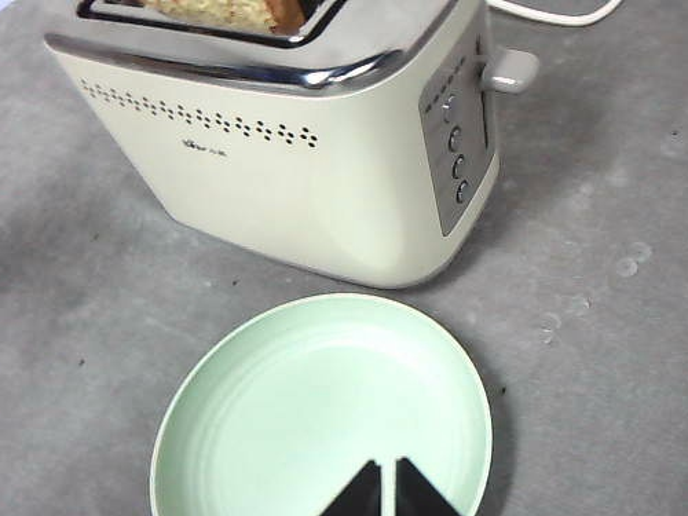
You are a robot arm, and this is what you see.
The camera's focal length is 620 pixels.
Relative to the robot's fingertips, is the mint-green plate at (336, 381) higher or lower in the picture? Higher
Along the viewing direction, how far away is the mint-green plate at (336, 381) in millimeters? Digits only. 398
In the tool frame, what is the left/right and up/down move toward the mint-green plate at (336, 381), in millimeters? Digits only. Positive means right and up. [-32, -104]
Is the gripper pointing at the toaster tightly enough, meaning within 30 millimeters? No
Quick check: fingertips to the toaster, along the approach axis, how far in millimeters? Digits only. 216
